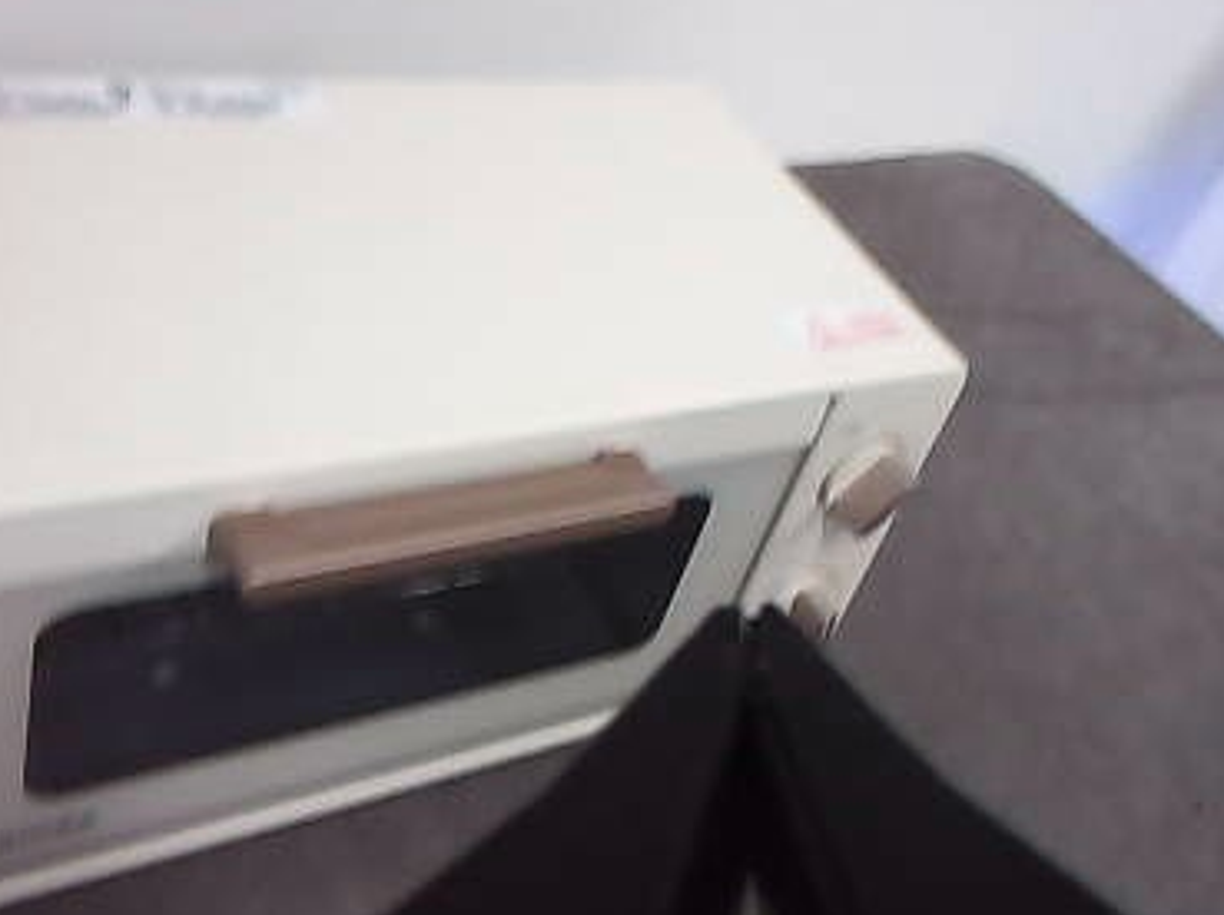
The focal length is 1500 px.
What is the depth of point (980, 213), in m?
1.142
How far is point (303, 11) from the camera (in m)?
0.774
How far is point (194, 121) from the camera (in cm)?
53.4
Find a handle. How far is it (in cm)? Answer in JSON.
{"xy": [383, 535], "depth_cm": 42.6}
